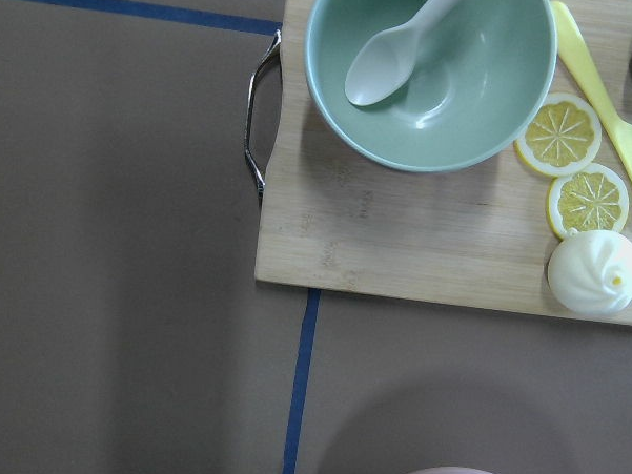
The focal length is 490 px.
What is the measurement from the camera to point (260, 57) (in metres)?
0.343

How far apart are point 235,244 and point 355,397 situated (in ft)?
0.465

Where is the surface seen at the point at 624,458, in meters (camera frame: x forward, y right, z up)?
(0.352, 0.227, -0.164)

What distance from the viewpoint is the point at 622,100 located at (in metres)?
0.338

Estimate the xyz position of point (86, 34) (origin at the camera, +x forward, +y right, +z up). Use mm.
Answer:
(344, -161, 143)

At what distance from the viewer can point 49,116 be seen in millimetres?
347

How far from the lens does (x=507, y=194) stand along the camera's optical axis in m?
0.339

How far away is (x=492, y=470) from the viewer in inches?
13.92

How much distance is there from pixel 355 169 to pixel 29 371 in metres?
0.276

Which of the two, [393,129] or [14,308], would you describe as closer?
[393,129]

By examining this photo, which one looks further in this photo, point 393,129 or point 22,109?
point 22,109

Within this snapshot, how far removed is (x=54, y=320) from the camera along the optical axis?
0.352 m

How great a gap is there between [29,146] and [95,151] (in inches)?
1.83

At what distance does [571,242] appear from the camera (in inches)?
12.77

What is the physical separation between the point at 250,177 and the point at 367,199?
84 millimetres

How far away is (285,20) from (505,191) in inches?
7.58

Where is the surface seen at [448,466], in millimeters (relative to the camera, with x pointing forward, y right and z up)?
(354, 97, -168)

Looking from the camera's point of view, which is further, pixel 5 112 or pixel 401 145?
pixel 5 112

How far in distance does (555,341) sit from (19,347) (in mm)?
387

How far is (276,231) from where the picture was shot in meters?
0.340

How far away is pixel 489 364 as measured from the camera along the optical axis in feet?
1.149
